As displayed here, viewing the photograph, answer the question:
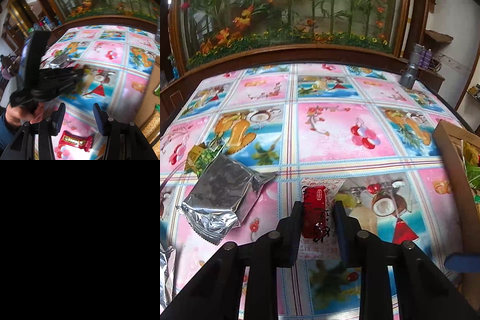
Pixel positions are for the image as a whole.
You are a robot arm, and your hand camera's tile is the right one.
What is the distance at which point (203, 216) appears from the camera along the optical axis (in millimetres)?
93

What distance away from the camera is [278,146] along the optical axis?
0.583 ft

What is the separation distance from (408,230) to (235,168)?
177mm

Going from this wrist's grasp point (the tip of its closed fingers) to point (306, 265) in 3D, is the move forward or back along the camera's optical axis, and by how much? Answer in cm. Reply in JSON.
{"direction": "back", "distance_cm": 3.0}

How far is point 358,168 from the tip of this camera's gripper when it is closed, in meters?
0.064

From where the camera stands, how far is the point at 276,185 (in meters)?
0.144

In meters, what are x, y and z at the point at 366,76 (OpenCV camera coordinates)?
(0.134, -0.240, 0.372)

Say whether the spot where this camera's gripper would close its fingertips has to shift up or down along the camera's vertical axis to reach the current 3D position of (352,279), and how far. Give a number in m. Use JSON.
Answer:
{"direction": "down", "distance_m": 0.057}

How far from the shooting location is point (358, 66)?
40.8 cm

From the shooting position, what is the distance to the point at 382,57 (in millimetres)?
980

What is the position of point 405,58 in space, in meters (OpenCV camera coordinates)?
(0.849, -1.020, 1.075)

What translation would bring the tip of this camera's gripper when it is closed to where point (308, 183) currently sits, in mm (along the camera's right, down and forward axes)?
(-10, -17, 19)

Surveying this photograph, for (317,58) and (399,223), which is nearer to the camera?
(399,223)

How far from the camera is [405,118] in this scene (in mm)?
247

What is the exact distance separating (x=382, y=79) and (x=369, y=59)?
878 mm

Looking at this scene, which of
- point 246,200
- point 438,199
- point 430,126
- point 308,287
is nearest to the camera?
point 308,287

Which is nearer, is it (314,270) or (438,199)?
(314,270)

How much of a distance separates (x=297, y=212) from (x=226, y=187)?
2.66 inches

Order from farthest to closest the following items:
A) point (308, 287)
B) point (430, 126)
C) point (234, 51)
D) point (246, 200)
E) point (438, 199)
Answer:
1. point (234, 51)
2. point (430, 126)
3. point (438, 199)
4. point (246, 200)
5. point (308, 287)

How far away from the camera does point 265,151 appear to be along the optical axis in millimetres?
172

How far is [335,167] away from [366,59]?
122.2 cm

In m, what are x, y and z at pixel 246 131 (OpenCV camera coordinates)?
(-0.104, -0.041, 0.194)

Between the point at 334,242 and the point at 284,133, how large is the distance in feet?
0.474

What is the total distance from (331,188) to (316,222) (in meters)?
0.045

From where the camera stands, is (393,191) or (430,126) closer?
(393,191)

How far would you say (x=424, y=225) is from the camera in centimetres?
12.1

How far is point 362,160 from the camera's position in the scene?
17.1cm
